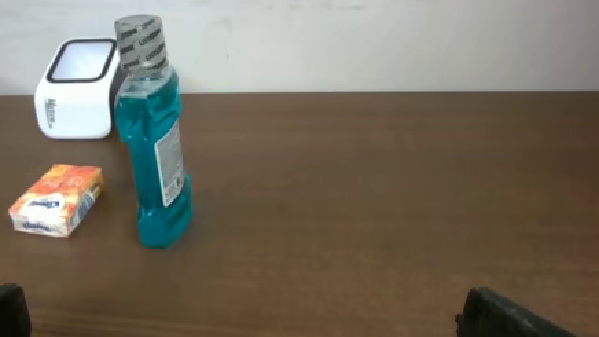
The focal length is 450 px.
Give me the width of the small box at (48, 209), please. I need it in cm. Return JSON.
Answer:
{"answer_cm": 7.8}
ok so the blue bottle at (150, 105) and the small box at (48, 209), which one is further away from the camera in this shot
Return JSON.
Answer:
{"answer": "small box"}
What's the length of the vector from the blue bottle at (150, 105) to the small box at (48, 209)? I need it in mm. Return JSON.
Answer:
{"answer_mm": 152}
